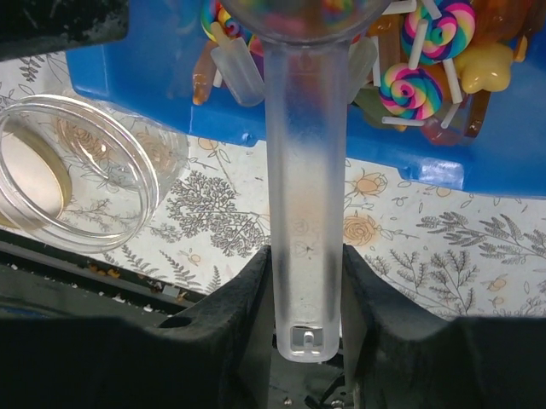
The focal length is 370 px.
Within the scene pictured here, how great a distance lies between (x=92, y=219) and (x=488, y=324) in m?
0.297

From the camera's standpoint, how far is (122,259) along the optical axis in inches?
12.05

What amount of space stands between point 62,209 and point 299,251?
22.4cm

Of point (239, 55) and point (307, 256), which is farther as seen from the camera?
point (239, 55)

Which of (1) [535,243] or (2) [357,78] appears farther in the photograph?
(1) [535,243]

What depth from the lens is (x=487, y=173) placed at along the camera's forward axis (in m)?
0.142

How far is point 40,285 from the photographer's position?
1.119ft

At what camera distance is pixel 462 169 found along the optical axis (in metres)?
0.156

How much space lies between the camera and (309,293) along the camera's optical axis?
0.124 m

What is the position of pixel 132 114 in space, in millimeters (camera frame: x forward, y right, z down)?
(123, -45, -29)

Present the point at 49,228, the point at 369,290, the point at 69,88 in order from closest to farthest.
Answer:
the point at 369,290, the point at 69,88, the point at 49,228

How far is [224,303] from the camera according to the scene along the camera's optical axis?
3.45 inches

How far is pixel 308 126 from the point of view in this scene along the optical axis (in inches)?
4.34

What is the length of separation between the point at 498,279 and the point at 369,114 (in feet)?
0.618

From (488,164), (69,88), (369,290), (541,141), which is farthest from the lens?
(69,88)

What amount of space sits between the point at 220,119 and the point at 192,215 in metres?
0.120

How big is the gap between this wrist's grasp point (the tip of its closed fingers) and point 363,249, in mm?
126

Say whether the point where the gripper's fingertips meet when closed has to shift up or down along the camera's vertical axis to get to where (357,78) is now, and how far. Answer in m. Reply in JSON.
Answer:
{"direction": "up", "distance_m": 0.072}

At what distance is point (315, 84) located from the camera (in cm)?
10.7

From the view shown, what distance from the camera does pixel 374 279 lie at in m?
0.101

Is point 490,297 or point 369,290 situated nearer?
point 369,290

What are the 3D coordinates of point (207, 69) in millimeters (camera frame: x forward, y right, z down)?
(157, -27, -56)

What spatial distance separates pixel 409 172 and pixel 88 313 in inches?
12.62

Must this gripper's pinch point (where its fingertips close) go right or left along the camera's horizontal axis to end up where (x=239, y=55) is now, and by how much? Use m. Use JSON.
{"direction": "left", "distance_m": 0.028}

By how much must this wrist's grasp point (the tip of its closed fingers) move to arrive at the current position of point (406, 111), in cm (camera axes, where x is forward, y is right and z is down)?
(0.1, 4.1, -5.9)

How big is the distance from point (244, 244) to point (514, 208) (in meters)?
0.187

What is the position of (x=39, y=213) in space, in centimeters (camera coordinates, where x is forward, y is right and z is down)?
(28.7, -17.0, 0.7)
